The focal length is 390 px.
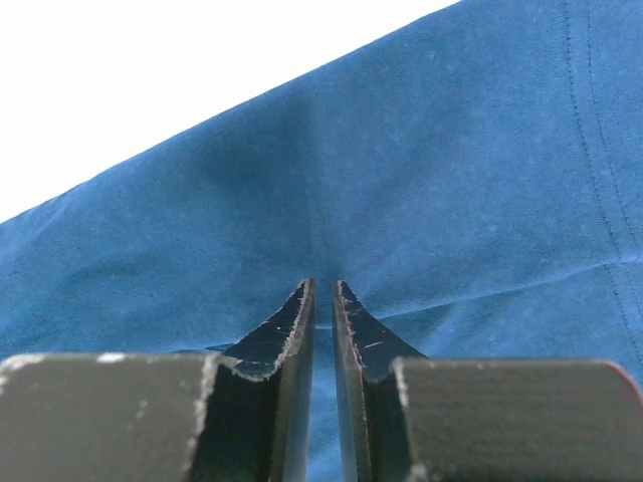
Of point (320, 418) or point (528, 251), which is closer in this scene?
point (528, 251)

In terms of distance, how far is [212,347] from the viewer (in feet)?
0.544

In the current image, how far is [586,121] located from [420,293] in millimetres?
82

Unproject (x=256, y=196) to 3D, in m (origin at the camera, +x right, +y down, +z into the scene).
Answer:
(-0.026, -0.018, 0.149)

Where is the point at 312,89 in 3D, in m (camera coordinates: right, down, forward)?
(-0.005, -0.053, 0.136)

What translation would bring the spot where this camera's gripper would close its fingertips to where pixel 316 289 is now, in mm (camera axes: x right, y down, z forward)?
(-2, 2, 8)

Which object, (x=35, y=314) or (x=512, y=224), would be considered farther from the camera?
(x=35, y=314)

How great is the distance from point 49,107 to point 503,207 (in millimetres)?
175

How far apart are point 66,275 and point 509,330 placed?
0.183 metres

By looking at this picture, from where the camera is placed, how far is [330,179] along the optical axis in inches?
5.69

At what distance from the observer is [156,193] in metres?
0.147

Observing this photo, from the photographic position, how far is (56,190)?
0.517ft

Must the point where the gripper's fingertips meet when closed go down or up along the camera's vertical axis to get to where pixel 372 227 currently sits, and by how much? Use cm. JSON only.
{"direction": "up", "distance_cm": 2.3}

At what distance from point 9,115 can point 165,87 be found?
6.3cm

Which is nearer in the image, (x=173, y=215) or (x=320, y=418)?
(x=173, y=215)

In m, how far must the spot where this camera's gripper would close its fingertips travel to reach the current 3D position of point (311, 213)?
0.029

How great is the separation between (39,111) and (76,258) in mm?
58

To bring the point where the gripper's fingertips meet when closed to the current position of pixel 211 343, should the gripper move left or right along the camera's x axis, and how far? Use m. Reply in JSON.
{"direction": "left", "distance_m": 0.047}

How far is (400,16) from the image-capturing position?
0.136m

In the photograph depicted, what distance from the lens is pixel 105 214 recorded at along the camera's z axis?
15.0cm

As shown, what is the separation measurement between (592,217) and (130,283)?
17.7cm

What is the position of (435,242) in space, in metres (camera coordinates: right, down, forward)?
(0.041, 0.000, 0.146)

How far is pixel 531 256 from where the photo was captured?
0.140 m

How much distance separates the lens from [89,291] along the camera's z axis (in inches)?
6.37

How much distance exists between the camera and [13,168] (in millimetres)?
155
